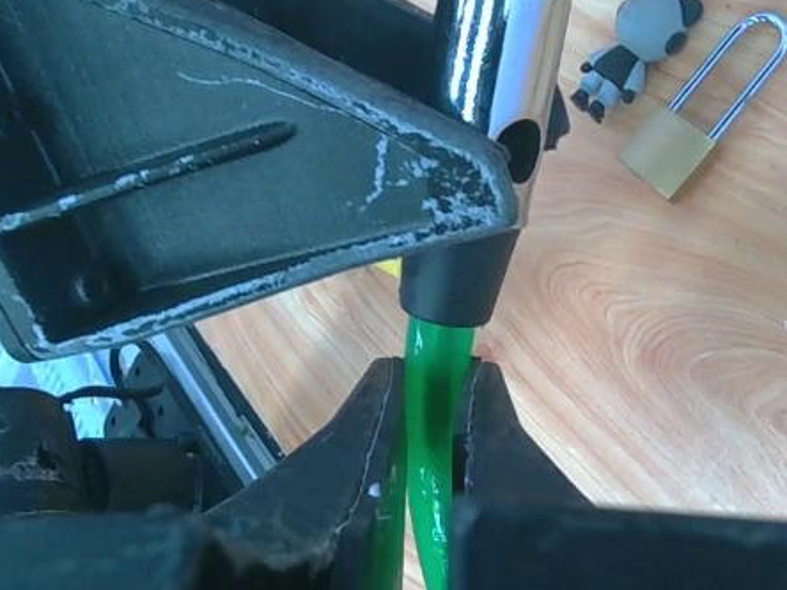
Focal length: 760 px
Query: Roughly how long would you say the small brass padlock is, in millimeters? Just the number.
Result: 74
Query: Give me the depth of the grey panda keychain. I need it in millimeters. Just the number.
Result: 286
